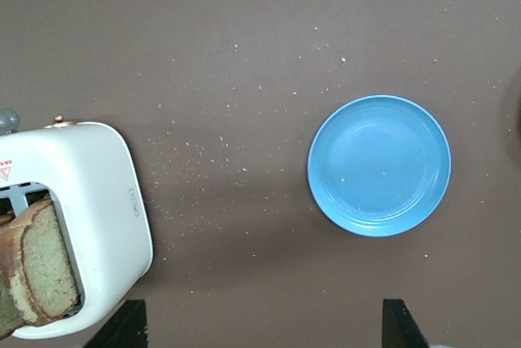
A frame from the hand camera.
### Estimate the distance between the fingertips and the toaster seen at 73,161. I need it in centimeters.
Measured from the fingertips, the toaster seen at 73,161 is 33.7cm away.

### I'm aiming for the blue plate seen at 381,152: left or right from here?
With respect to the fingers, the blue plate seen at 381,152 is located on the right.

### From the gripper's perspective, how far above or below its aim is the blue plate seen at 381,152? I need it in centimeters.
In the end effector frame, the vertical misalignment between the approach axis and the blue plate seen at 381,152 is 3.3cm up.

